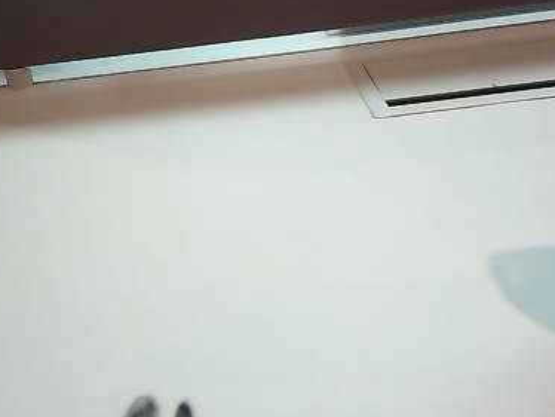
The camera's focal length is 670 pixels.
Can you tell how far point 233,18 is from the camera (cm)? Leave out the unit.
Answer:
60.8
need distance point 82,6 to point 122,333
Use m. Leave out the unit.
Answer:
0.362
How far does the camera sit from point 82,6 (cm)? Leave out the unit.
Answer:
58.5
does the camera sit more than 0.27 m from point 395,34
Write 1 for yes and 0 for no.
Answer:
1
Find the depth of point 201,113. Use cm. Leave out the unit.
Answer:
54.4
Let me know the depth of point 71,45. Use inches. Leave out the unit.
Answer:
23.9
